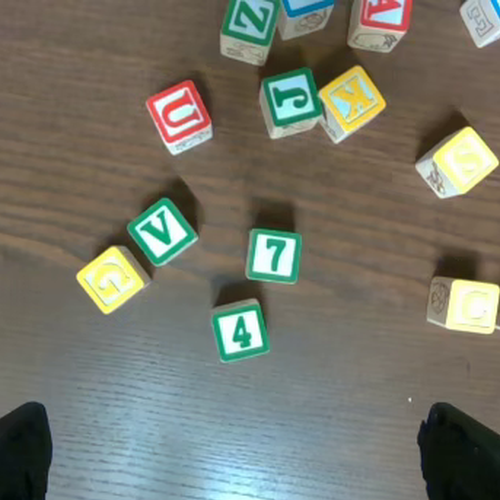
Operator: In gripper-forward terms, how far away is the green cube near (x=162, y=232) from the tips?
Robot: about 18.8 centimetres
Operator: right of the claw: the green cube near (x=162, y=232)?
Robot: nope
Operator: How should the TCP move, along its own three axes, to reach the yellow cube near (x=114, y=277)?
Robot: 6.9 centimetres left, 5.9 centimetres down and 17.7 centimetres forward
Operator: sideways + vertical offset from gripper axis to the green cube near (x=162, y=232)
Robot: 4.1 centimetres left and 3.5 centimetres down
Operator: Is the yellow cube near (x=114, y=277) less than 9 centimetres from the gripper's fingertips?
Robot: nope
